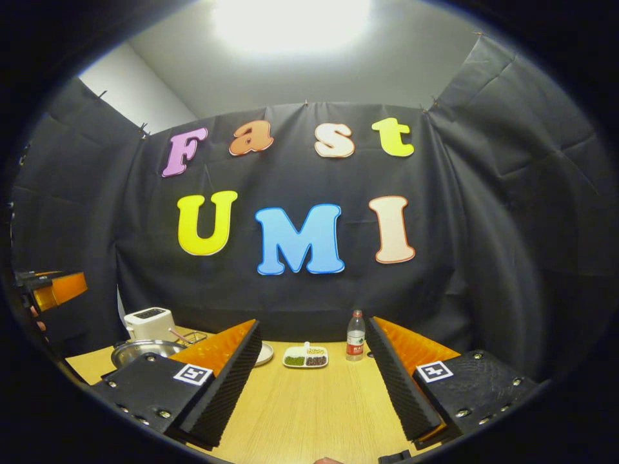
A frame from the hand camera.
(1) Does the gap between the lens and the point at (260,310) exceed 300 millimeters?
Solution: yes
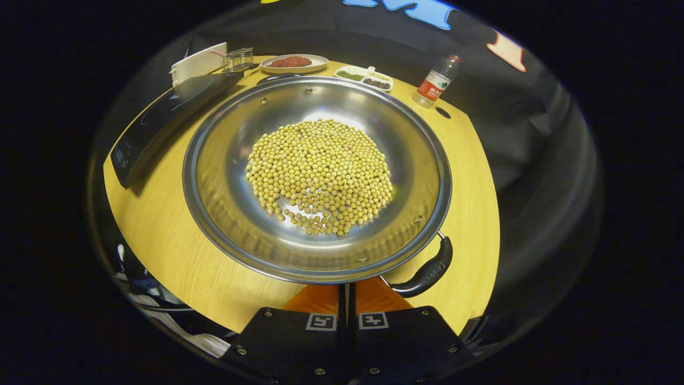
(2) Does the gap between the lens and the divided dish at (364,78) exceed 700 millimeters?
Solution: no
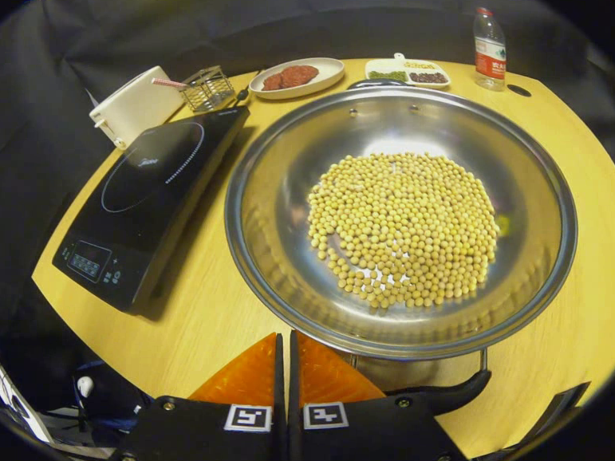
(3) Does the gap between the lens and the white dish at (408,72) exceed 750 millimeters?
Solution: no
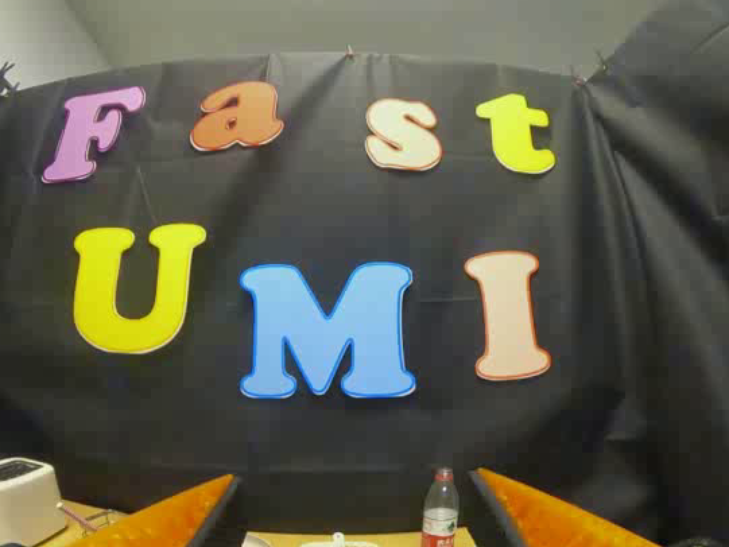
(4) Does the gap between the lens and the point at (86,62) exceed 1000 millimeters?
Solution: yes
